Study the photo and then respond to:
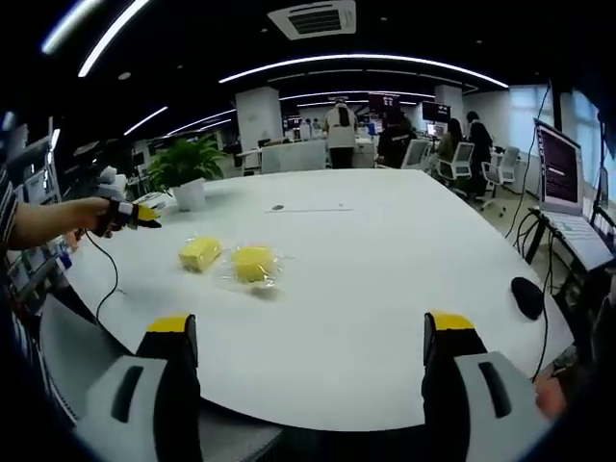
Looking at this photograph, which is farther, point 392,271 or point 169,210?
point 169,210

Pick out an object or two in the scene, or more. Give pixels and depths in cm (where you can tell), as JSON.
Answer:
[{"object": "black mouse", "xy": [527, 297]}, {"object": "potted plant", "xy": [188, 166], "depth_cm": 69.3}, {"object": "white table", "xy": [385, 278], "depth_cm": 32.9}, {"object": "cable", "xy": [116, 276]}, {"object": "laptop", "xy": [570, 183]}, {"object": "bare block", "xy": [199, 253], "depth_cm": 39.4}]

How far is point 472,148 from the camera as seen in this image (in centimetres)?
187.5

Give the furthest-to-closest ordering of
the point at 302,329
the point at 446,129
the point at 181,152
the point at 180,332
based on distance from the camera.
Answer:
the point at 446,129, the point at 181,152, the point at 302,329, the point at 180,332

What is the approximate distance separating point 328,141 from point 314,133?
240.2 centimetres

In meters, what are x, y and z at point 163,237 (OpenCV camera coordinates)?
(-0.513, 0.033, 0.574)

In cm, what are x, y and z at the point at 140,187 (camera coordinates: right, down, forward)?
(-419.8, -100.7, 363.5)

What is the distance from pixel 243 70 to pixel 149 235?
424.6cm

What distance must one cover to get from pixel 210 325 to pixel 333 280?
0.731ft

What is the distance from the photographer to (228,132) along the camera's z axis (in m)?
4.74

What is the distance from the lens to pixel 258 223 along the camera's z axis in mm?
578

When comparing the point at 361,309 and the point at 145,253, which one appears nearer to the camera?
the point at 361,309

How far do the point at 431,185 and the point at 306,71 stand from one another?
4.59 m

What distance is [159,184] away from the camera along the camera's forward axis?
69.1 cm

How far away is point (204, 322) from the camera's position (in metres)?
0.27

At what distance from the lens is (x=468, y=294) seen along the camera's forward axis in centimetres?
25.3

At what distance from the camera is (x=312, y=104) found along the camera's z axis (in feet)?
15.55

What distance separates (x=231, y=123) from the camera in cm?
466.6
